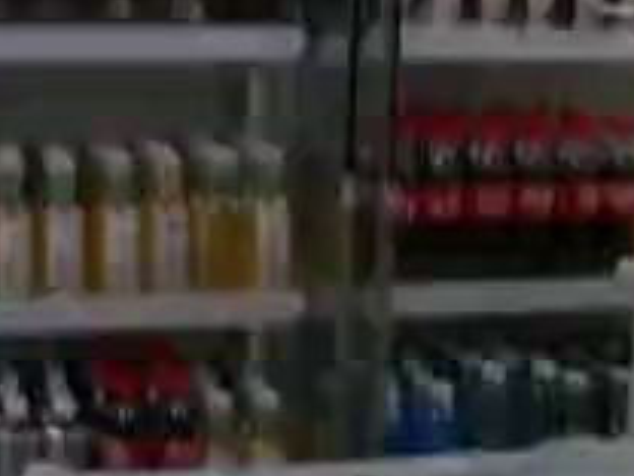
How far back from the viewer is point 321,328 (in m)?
1.41

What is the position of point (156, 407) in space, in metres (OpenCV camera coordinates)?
(-0.225, 0.237, 1.394)

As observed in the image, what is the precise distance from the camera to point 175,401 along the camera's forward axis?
1399 mm

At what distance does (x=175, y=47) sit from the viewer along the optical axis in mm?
1339

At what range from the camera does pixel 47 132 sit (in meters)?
1.65

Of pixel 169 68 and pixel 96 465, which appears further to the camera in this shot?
pixel 169 68

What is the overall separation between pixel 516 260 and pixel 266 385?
0.41 m

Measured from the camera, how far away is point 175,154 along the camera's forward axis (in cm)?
139.7

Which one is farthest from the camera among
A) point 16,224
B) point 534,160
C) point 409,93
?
point 409,93

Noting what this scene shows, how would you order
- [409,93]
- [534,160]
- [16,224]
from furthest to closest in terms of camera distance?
[409,93], [534,160], [16,224]

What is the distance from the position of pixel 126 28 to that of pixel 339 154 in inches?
13.05

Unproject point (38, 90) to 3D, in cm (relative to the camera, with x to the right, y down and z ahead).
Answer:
(-46.3, -24.8, 162.9)

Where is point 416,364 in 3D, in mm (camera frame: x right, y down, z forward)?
(146, 199, 1650)

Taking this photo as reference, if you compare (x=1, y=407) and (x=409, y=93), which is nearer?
(x=1, y=407)

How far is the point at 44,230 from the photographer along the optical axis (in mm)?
1323

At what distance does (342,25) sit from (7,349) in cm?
71.7

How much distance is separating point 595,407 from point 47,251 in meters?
0.86

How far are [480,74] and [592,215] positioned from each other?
0.39 meters

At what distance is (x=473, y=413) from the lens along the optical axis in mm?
1561

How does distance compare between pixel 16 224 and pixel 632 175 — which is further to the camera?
pixel 632 175

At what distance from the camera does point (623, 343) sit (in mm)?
1797

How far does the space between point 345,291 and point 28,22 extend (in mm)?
553

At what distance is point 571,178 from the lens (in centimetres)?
159.1
